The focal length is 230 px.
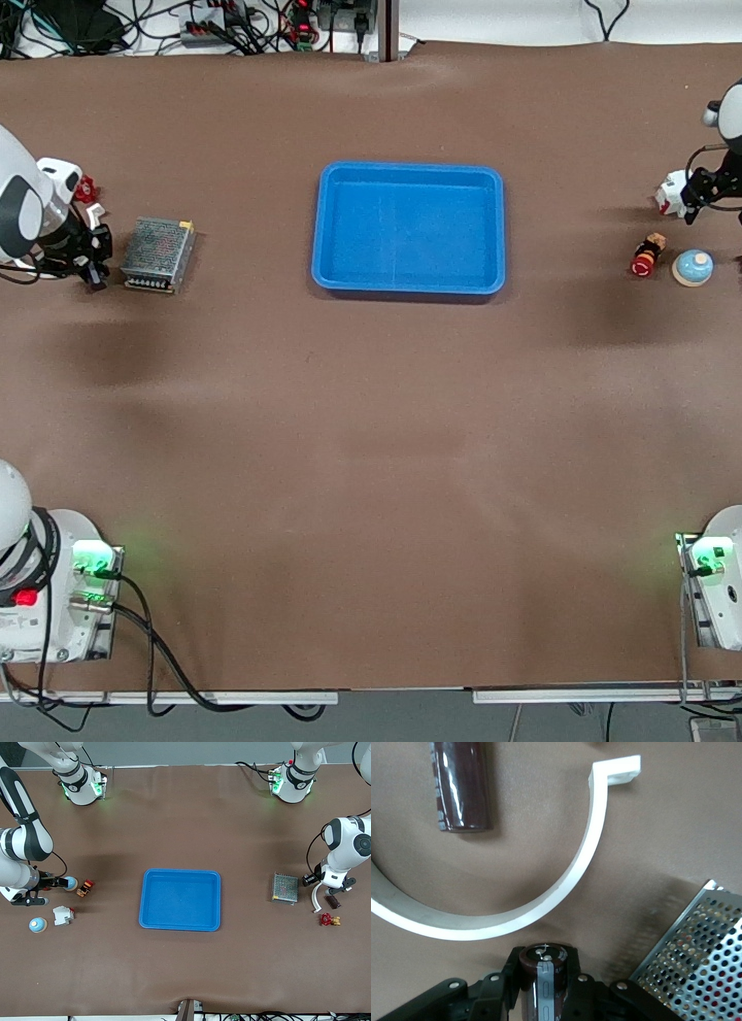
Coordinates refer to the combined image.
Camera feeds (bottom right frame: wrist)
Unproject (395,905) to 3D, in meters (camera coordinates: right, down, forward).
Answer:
(-0.099, 0.013, 0.134)

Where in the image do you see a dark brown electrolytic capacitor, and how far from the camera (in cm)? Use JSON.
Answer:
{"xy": [545, 972], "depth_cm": 13.0}

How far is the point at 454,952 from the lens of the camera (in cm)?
15.6

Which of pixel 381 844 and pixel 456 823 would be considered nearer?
pixel 456 823

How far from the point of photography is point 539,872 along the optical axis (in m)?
0.148

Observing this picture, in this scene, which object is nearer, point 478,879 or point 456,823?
point 456,823

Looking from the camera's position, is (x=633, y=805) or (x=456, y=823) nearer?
(x=456, y=823)

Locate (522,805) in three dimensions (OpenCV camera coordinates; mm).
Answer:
(-22, -49, 141)

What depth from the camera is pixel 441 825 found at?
11.7cm

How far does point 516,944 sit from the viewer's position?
0.156 meters

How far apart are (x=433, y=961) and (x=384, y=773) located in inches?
4.89

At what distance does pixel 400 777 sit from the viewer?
136 mm

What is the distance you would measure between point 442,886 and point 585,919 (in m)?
0.099

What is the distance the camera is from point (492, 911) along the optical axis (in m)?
0.152

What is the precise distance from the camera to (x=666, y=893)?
15.3cm

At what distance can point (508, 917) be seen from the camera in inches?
5.41

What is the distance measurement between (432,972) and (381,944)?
0.039m

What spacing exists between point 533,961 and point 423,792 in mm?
124
